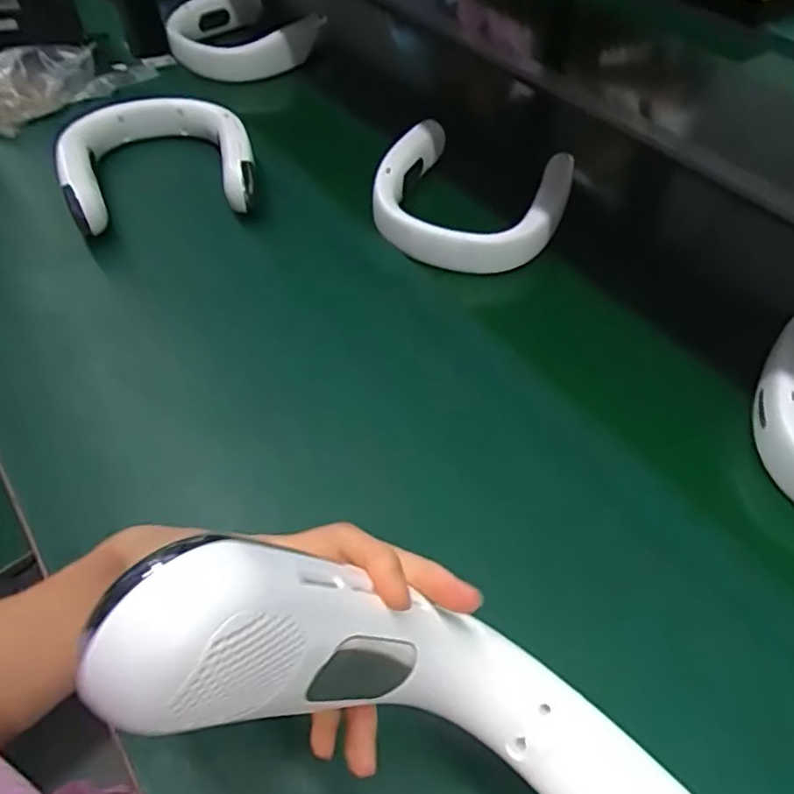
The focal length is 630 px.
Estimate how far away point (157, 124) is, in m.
0.639
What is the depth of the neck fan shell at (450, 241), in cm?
65.8
